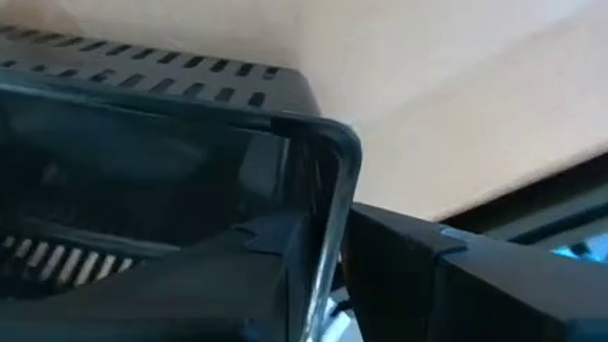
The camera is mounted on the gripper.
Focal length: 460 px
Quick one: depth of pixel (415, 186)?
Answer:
0.173 m
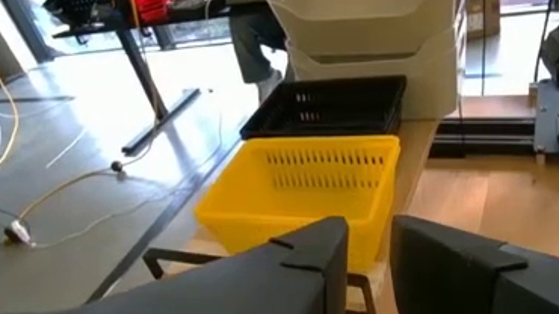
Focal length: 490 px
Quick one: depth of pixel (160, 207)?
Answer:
2.512 m
